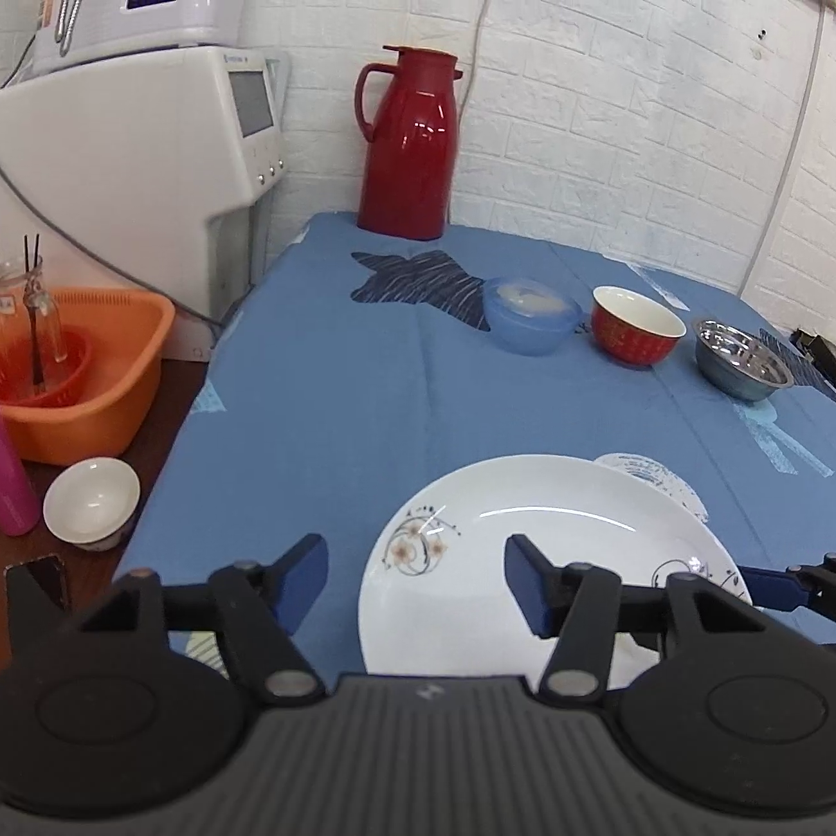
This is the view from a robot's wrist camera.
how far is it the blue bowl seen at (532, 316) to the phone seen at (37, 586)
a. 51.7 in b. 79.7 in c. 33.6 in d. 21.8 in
d
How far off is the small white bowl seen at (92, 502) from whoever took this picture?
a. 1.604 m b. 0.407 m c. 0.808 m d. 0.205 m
b
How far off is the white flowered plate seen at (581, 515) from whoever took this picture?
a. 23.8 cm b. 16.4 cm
a
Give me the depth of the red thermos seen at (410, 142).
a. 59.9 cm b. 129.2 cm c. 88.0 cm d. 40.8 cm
a
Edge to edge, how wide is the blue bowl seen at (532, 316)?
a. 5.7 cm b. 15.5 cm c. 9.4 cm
c
